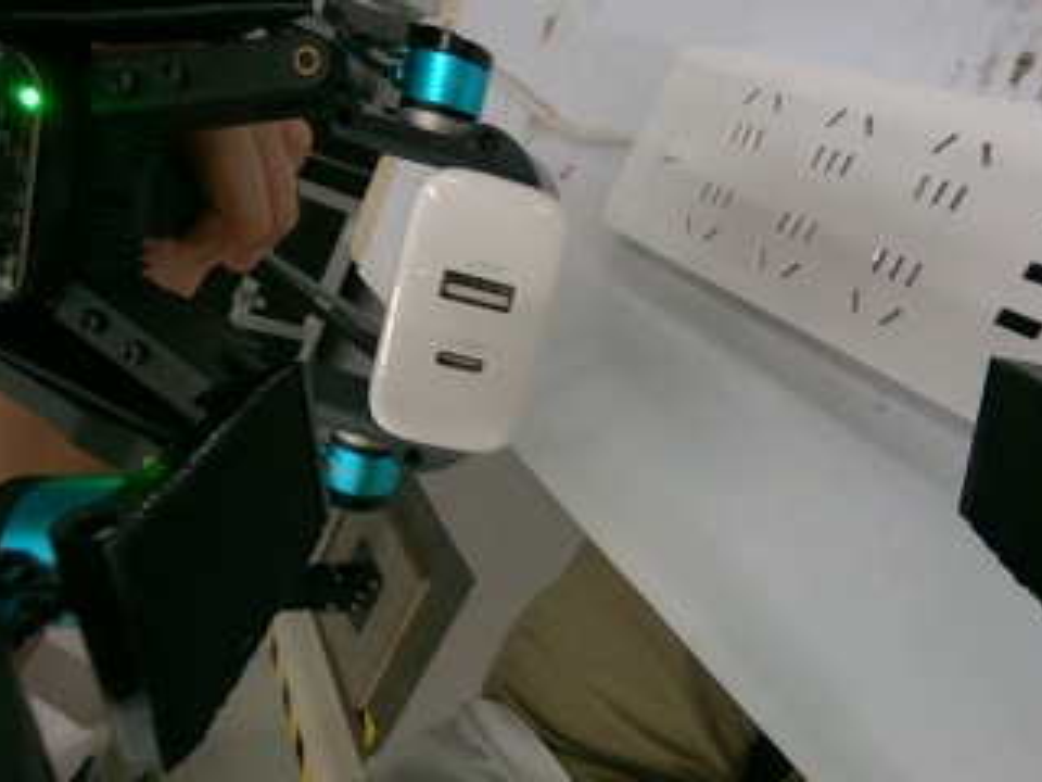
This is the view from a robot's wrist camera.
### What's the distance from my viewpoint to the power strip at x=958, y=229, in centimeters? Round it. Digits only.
21

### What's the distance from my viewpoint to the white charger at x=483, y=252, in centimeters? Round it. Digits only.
12

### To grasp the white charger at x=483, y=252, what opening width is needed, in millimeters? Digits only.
26

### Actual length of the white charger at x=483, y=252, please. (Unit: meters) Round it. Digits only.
0.05

